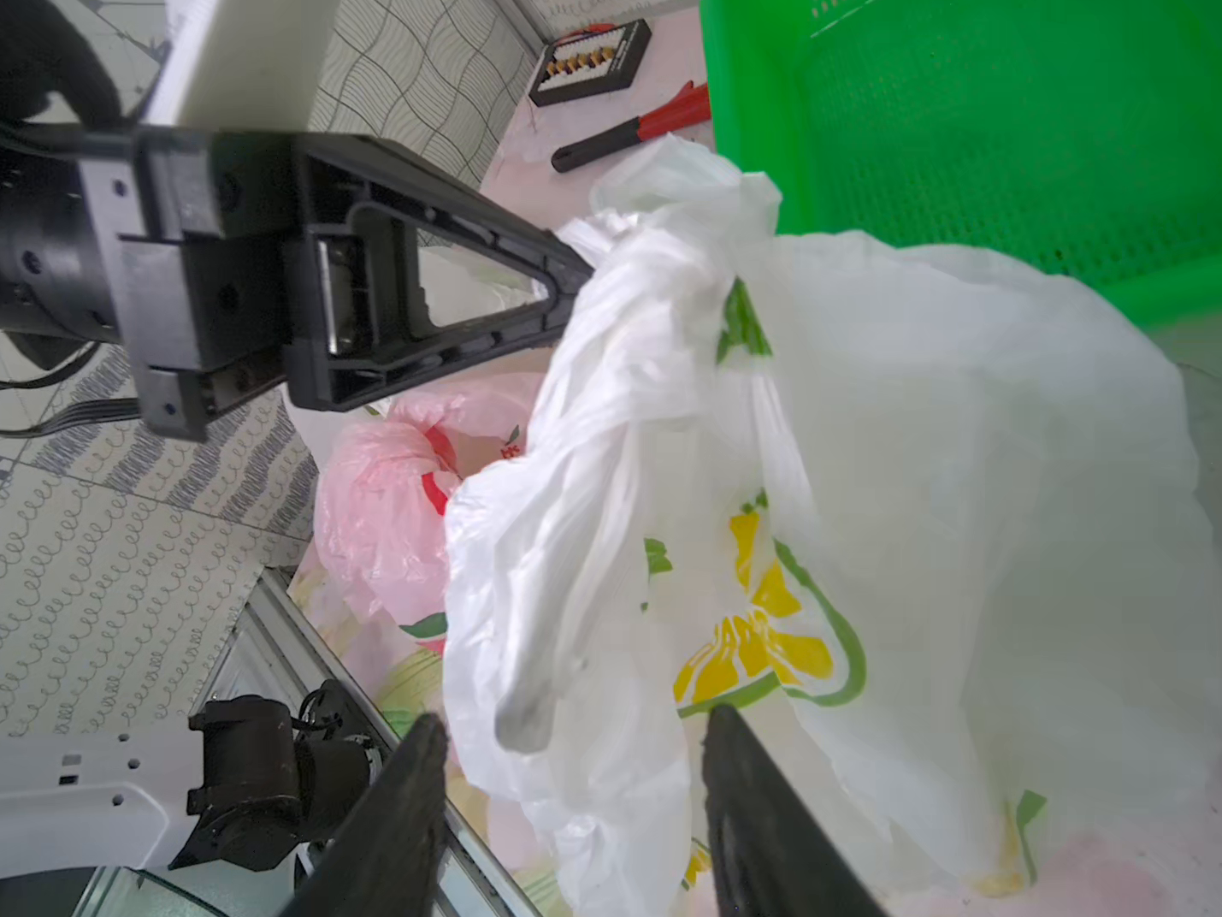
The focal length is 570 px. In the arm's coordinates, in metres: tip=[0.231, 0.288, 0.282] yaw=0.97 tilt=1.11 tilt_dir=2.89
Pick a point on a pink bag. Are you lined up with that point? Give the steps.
Pink bag: pixel (378, 501)
Going straight down, the gripper lands at: (874, 773)
Gap right in the picture ≈ -0.174 m
Gap up in the picture ≈ 0.109 m
Picture right, in the arm's axes = (cos(yaw), sin(yaw)) = (cos(0.97), sin(0.97)) = (0.565, 0.825)
Picture up, in the arm's axes = (-sin(yaw), cos(yaw)) = (-0.825, 0.565)
Move = gap right · picture right + gap up · picture up = -0.174 · (0.565, 0.825) + 0.109 · (-0.825, 0.565) = (-0.188, -0.082) m
Target = tip + move = (0.231, 0.288) + (-0.188, -0.082) = (0.043, 0.206) m
Length of the move = √((-0.188)² + (-0.082)²) = 0.205 m
Lined up (within 0.02 m)? 0.205 ≥ 0.02, so no
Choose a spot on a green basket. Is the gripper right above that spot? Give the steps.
Green basket: pixel (1101, 95)
Going straight down, the gripper lands at: (874, 773)
Gap right in the picture ≈ 0.201 m
Gap up in the picture ≈ 0.311 m
Picture right, in the arm's axes = (cos(yaw), sin(yaw)) = (cos(0.97), sin(0.97)) = (0.565, 0.825)
Picture up, in the arm's axes = (-sin(yaw), cos(yaw)) = (-0.825, 0.565)
Move = gap right · picture right + gap up · picture up = 0.201 · (0.565, 0.825) + 0.311 · (-0.825, 0.565) = (-0.143, 0.342) m
Target = tip + move = (0.231, 0.288) + (-0.143, 0.342) = (0.088, 0.630) m
Length of the move = √((-0.143)² + 0.342²) = 0.371 m
Lined up (within 0.02 m)? 0.371 ≥ 0.02, so no
